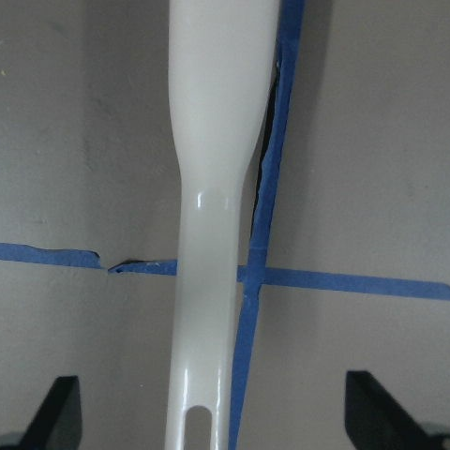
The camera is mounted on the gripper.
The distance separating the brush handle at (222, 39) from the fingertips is 12.4 centimeters.
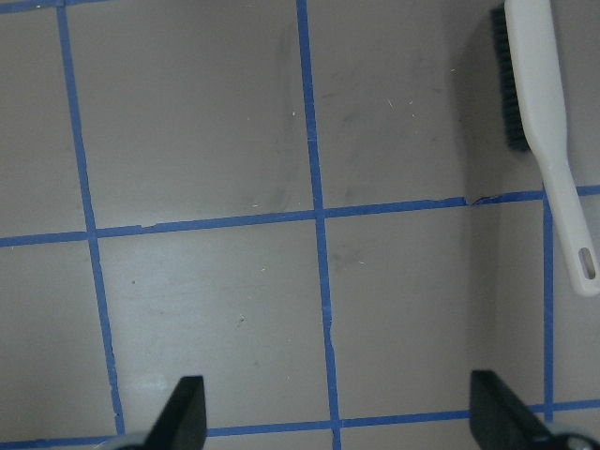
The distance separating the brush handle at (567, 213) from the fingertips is 31.7 centimeters.
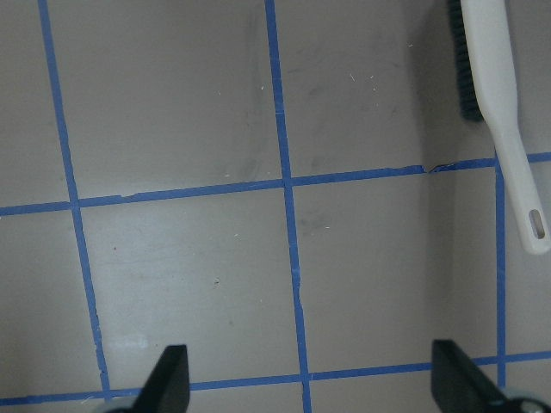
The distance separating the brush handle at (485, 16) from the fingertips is 36.7 centimeters.
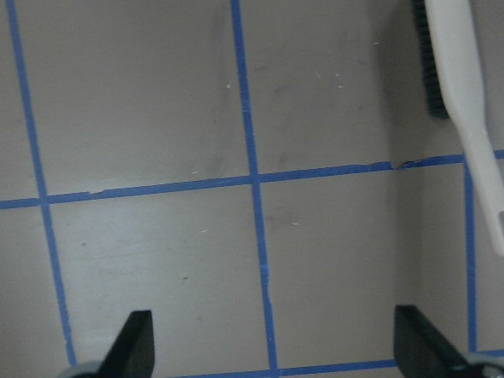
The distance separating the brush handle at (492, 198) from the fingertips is 30.2 centimeters.
